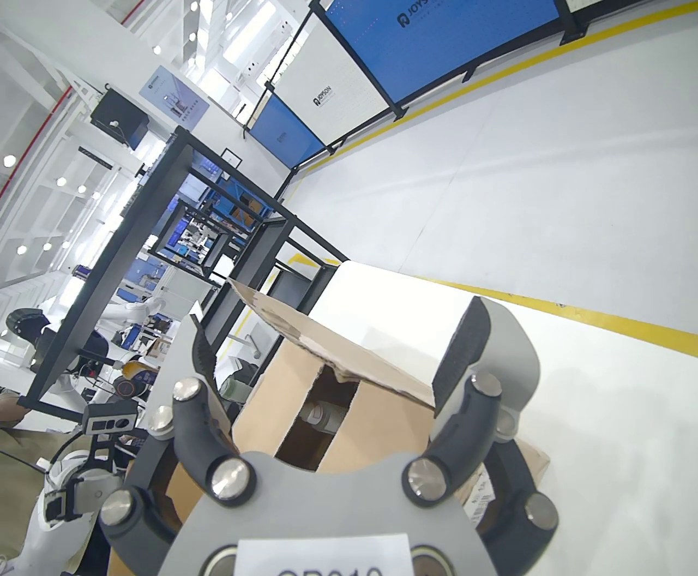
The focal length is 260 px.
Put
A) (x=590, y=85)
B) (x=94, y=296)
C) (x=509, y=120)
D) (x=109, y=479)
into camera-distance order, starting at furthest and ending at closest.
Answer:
(x=509, y=120) → (x=590, y=85) → (x=94, y=296) → (x=109, y=479)

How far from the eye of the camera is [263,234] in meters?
1.03

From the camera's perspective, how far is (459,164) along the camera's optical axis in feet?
4.84

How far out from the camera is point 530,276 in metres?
0.90

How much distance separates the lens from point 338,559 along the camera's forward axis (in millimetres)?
47

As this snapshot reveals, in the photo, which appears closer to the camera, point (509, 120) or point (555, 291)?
point (555, 291)

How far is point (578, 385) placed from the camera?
24.1 centimetres

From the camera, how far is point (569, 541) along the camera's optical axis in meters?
0.19

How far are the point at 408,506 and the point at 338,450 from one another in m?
0.18

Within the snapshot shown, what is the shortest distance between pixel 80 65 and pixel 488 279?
4529 mm

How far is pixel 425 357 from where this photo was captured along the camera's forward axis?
38.9 cm

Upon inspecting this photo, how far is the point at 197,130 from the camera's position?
329.8cm

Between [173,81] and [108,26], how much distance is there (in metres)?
0.86

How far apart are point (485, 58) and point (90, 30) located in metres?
4.11

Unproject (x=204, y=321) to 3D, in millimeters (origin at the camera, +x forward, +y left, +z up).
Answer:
(990, 507, -132)

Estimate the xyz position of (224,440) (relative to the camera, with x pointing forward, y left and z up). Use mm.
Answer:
(70, 30, -41)

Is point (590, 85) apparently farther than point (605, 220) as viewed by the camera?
Yes

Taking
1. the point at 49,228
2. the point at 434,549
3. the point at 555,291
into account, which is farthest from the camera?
the point at 49,228

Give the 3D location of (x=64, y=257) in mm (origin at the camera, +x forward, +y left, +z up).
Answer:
(4050, 4467, 489)

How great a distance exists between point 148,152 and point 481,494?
5198 millimetres

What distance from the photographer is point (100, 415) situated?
35.4cm

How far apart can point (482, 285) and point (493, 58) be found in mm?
1800

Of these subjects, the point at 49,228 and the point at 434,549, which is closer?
the point at 434,549
